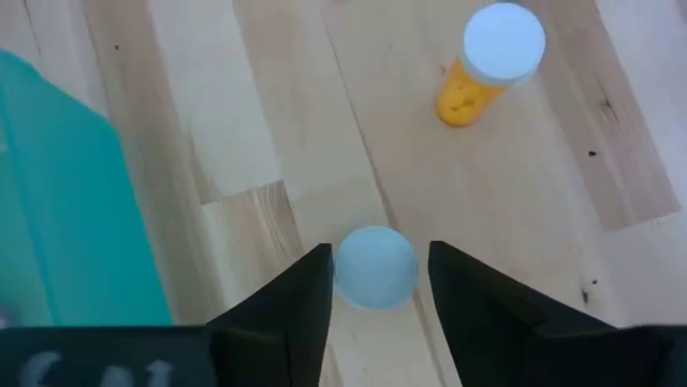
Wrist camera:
What's the camera's distance to the small white-capped bottle seen at 374,268? Round it.
=> Roughly 11 centimeters
What's the camera's distance to the white cap seen at 496,59? Round it.
=> Roughly 11 centimeters
What's the camera's distance to pixel 118,302? Round it.
=> Roughly 14 centimeters
What's the camera's distance to pixel 407,163? Round it.
=> Roughly 17 centimeters
What's the camera's distance to pixel 644,23? Round it.
=> Roughly 17 centimeters
What's the camera's distance to pixel 500,254? Round it.
=> Roughly 17 centimeters
